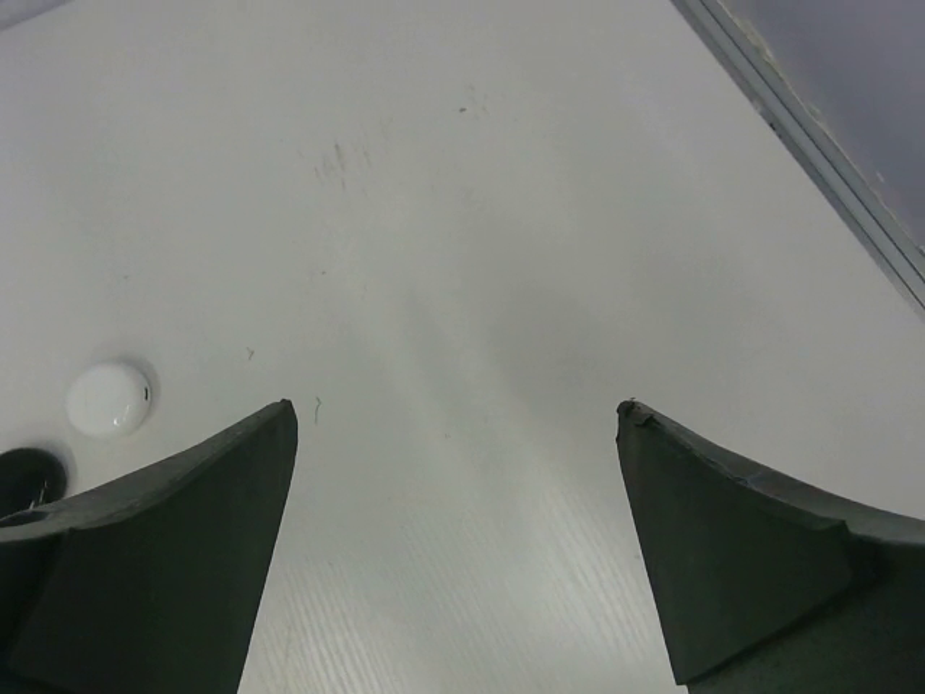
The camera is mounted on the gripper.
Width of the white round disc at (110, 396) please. 2.0 inches
